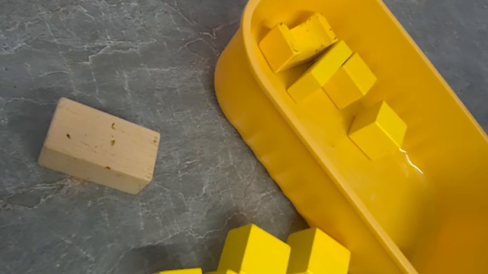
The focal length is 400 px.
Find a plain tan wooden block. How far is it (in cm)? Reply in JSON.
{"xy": [97, 147], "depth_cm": 21.4}
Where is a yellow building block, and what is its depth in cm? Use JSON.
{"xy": [318, 255], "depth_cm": 25.2}
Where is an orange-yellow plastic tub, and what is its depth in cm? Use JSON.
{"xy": [421, 211], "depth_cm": 34.8}
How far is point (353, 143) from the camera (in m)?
0.343
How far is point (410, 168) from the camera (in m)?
0.360
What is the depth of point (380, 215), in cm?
32.7
